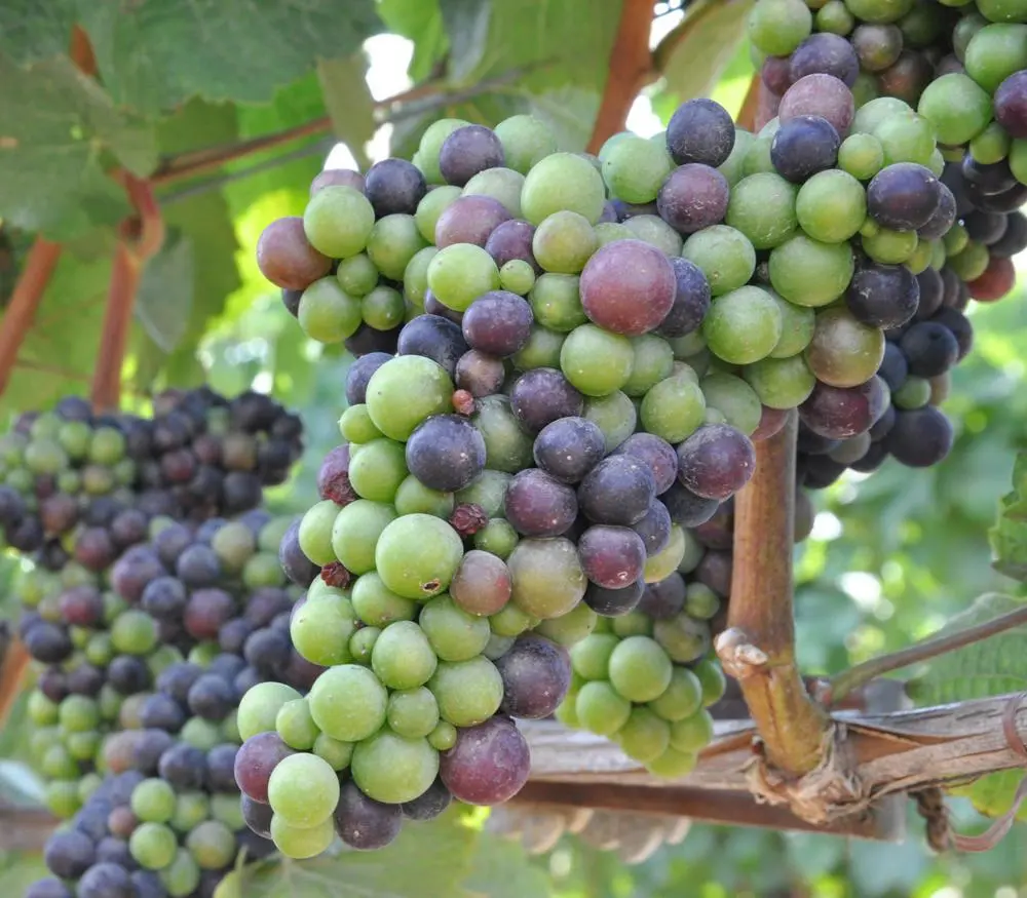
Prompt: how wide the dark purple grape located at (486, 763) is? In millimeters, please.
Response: roughly 15 mm

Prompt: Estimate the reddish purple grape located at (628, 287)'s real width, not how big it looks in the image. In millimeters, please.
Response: roughly 16 mm

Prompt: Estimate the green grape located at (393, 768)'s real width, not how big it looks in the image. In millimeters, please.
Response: roughly 14 mm

